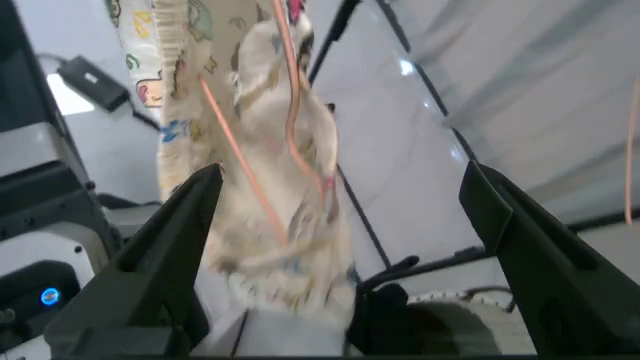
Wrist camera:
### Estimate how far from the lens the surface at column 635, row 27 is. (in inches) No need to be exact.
39

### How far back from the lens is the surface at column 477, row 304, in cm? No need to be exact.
86

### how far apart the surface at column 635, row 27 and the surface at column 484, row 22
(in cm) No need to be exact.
52

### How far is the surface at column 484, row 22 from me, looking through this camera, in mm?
1385

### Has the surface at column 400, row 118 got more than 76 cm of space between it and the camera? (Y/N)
Y

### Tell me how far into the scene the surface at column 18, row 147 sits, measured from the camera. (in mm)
362

